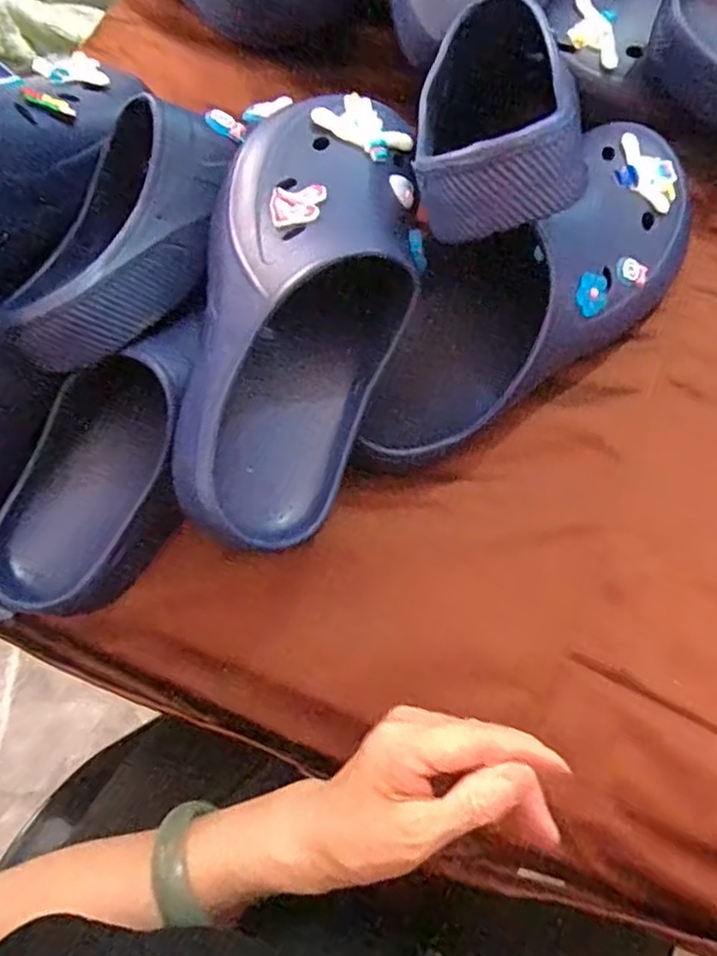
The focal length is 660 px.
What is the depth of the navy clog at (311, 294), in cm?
36.7
